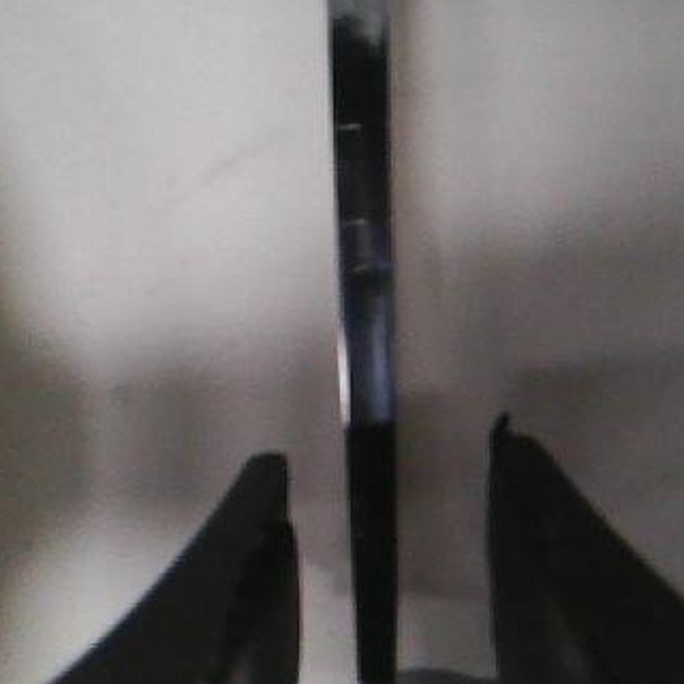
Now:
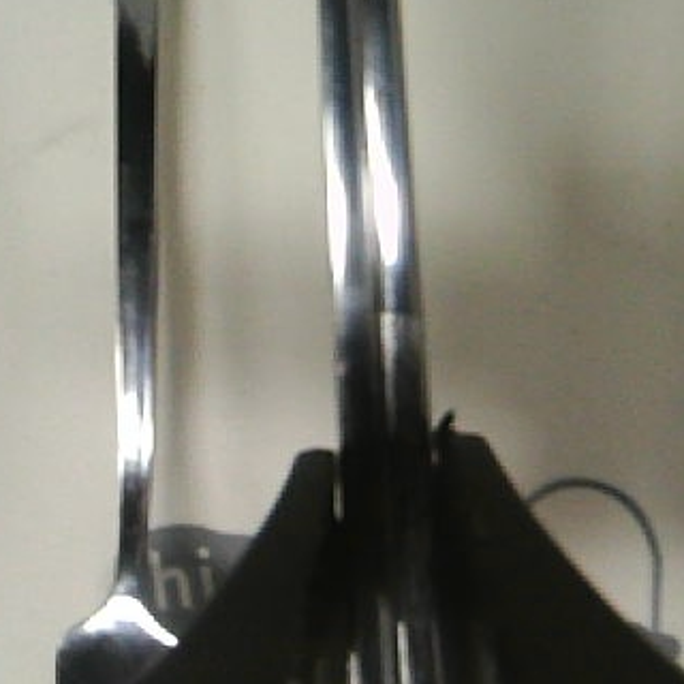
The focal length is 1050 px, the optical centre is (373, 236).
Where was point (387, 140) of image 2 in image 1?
moved
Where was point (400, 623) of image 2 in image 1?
moved
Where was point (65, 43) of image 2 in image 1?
[240, 35]
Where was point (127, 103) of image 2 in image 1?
[335, 113]
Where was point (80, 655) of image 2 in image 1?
out of view
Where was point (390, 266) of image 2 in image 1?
moved
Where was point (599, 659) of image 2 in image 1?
on the gripper
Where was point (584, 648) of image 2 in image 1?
on the gripper
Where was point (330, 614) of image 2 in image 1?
on the gripper
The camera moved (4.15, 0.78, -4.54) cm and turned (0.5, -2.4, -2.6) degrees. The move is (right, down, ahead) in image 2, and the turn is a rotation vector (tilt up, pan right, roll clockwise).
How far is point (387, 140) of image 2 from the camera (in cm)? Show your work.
Match in image 1: it moved, so can't triangulate
Depth by eye: about 10.7 cm
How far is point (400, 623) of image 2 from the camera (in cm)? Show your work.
Match in image 1: it moved, so can't triangulate
Depth by eye: about 10.1 cm
